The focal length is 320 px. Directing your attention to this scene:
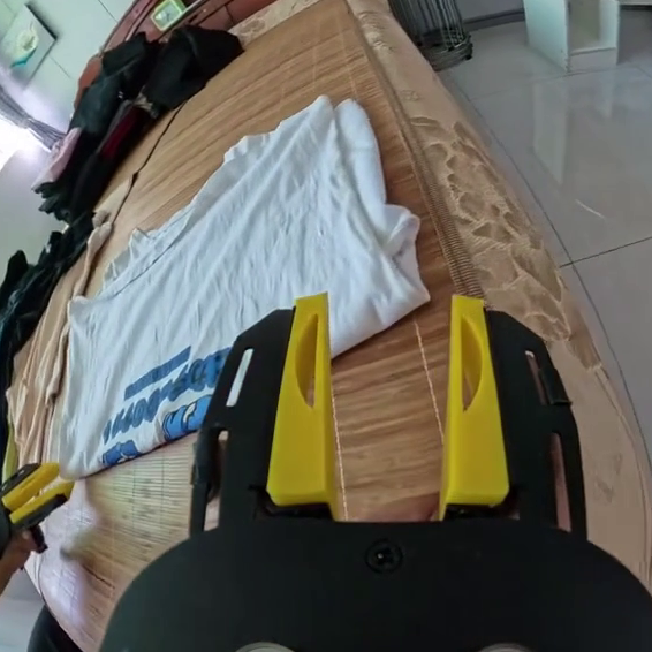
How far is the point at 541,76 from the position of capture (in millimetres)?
1155

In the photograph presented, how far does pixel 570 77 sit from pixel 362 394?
2.015 m

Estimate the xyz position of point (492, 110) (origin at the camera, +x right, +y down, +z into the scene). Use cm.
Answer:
(78.3, -108.6, 122.8)

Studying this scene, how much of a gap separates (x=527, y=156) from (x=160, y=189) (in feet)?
4.510

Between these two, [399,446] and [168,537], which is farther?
[168,537]

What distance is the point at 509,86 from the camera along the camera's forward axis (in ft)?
4.053

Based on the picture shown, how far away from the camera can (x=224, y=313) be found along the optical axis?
432mm

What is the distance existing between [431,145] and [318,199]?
18.3 centimetres

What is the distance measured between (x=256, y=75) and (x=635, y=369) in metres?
1.582

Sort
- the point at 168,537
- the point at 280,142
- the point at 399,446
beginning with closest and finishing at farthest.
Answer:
the point at 399,446
the point at 168,537
the point at 280,142

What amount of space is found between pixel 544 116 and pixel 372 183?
1415 mm

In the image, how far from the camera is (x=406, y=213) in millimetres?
323

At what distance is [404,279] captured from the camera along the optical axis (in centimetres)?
30.5

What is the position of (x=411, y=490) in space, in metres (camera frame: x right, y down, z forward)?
(0.069, 0.143, 0.250)

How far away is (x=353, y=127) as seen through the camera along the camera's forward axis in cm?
43.6

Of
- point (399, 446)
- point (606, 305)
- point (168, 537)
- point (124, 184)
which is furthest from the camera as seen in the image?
point (124, 184)

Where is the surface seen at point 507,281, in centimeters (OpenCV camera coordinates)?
(17.8, -4.4, 28.0)

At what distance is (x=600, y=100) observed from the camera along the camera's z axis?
92.8cm

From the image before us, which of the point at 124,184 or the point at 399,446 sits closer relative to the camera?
the point at 399,446

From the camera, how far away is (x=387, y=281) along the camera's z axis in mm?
309

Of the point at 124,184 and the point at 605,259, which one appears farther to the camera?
the point at 124,184

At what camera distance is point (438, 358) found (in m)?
0.282

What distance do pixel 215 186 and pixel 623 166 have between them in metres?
1.425
